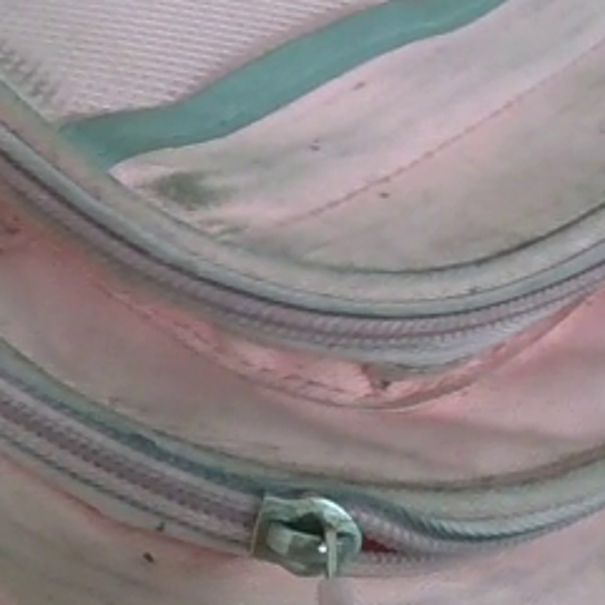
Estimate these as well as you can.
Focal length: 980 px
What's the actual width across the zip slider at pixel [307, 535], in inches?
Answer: 0.5 in
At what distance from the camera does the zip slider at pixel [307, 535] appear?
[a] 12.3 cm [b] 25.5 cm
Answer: [a] 12.3 cm
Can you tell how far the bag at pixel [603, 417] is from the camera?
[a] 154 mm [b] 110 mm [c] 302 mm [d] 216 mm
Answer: [a] 154 mm
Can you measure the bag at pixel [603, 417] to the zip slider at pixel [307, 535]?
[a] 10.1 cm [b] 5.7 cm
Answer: [b] 5.7 cm
